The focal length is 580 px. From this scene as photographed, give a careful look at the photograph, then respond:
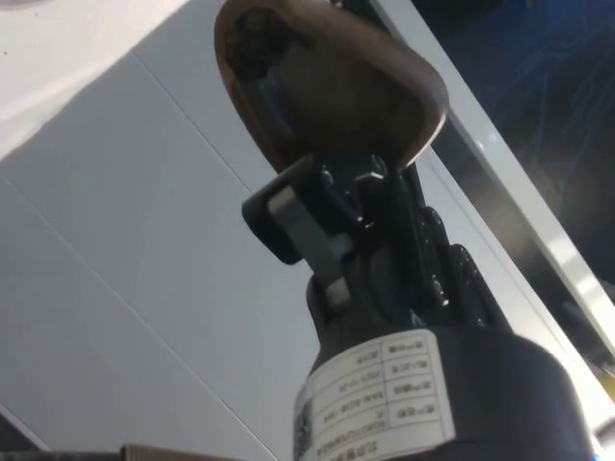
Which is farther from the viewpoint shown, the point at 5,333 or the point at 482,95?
the point at 482,95

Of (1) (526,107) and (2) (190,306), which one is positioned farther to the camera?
(1) (526,107)

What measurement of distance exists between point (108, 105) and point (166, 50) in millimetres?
173

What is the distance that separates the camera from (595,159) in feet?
8.57

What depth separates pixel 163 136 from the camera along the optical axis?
51.17 inches

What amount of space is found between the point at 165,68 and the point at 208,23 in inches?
5.20

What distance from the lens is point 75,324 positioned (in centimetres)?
138.6

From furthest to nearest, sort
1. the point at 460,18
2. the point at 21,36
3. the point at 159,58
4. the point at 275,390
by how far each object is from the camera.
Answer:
the point at 460,18, the point at 275,390, the point at 159,58, the point at 21,36

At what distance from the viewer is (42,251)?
4.386 ft

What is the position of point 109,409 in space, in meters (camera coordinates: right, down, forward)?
(-0.489, 0.413, 1.440)

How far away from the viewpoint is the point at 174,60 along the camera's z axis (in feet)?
4.16

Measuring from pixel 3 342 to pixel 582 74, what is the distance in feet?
7.86

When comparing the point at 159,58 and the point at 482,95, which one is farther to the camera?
the point at 482,95

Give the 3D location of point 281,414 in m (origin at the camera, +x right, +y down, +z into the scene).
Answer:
(-0.072, 0.440, 1.484)

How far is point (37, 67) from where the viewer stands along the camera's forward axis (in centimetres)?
50.7

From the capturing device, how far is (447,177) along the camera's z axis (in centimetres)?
151.8

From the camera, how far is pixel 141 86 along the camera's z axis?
4.152 ft

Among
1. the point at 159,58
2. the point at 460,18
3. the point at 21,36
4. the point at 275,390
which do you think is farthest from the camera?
the point at 460,18

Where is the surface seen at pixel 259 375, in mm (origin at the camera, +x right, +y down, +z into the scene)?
(-123, 334, 1455)

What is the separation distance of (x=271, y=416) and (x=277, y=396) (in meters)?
0.06

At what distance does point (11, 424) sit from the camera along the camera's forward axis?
1426mm

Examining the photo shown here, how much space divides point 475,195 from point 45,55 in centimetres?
193.5

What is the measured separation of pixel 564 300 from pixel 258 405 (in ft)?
5.89
